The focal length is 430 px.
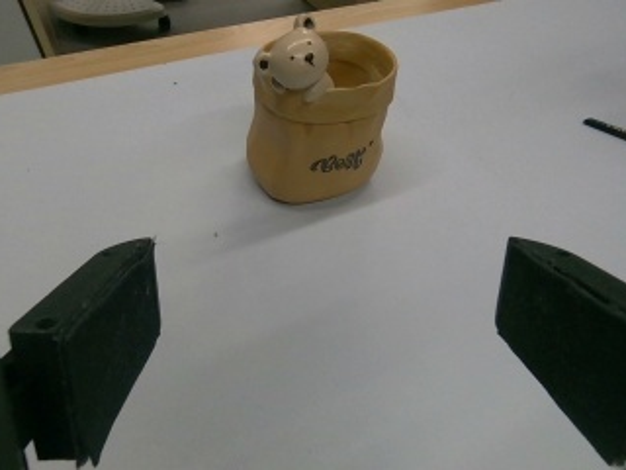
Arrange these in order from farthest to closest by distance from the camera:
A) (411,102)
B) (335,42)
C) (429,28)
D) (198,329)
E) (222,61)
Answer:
(429,28) > (222,61) > (411,102) > (335,42) > (198,329)

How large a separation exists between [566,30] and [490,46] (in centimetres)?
10.5

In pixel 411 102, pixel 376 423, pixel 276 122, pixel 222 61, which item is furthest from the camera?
pixel 222 61

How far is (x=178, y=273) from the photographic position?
224mm

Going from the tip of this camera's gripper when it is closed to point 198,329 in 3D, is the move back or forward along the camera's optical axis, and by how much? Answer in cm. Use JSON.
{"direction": "forward", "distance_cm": 9.0}

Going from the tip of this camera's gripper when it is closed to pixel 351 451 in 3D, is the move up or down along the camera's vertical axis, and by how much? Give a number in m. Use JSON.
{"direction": "down", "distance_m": 0.081}

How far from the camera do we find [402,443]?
17.8 cm

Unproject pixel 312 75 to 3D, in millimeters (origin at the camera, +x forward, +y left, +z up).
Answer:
(197, 1, 74)

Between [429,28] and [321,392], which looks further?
[429,28]

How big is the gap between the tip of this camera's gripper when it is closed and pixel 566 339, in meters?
0.06

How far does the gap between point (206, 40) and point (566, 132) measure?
1.145 feet

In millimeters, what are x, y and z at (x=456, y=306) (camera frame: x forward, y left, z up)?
(225, -74, -37)

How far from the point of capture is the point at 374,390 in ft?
0.63

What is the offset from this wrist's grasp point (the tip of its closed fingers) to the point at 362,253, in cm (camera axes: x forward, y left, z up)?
(12.9, -2.6, -0.3)

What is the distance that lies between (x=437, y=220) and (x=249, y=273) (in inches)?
4.71

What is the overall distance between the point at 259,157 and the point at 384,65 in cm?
8.8

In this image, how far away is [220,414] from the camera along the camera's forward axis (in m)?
0.18

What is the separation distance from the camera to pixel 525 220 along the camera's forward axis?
271 mm

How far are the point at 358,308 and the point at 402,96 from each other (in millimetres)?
210

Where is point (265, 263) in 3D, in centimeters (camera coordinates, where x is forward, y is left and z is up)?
(23.3, 2.7, -1.6)

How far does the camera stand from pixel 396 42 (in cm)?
42.2

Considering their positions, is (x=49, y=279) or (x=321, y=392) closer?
(x=321, y=392)

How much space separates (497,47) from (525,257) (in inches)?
16.14

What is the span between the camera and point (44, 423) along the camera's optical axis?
2.49 inches

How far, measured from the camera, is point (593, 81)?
39.5 centimetres

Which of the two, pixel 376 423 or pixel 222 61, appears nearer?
pixel 376 423

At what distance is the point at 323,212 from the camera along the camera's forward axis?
0.26 meters
